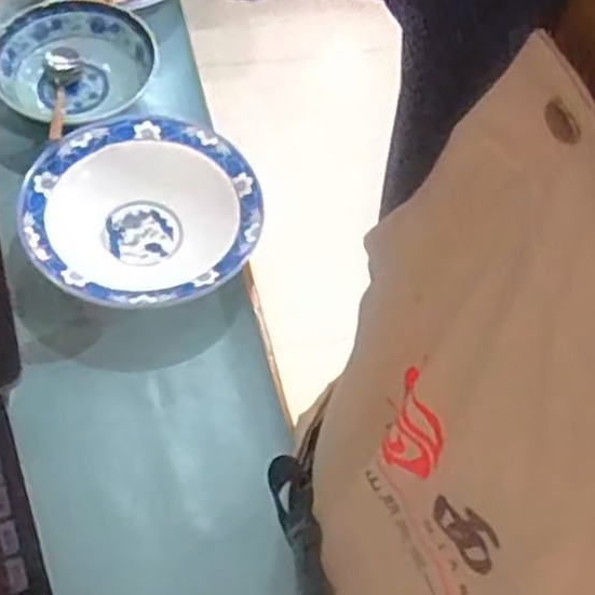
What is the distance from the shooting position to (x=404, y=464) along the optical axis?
0.34 metres

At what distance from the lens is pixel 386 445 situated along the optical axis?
347 millimetres

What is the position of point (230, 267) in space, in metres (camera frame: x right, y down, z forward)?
(-0.060, -0.027, 0.763)

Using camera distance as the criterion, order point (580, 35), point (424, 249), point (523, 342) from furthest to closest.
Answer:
point (424, 249) > point (523, 342) > point (580, 35)

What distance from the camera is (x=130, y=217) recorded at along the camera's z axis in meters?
0.83

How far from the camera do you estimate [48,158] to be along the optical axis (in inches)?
31.71

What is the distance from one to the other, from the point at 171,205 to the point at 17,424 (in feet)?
0.86

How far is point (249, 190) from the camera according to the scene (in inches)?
32.32

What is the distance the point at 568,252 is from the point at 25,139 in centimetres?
75.2

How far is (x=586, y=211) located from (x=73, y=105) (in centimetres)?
77.4

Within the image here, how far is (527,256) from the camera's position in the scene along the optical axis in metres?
0.26

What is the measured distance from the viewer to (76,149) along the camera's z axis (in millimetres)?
826

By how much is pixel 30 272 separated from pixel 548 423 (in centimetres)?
61.7

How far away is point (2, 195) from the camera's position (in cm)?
85.9

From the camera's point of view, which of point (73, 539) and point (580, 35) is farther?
point (73, 539)

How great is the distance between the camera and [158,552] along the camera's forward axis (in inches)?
26.34

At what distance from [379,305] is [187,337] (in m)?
0.45

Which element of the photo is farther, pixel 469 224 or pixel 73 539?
pixel 73 539

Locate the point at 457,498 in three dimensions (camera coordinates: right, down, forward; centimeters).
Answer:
(6.0, 7.5, 31.9)

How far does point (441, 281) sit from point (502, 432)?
56 mm

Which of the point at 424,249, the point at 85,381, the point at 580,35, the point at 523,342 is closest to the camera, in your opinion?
the point at 580,35

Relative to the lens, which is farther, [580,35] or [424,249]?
[424,249]

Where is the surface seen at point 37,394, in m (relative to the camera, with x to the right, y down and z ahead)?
(-0.226, 0.084, 0.725)
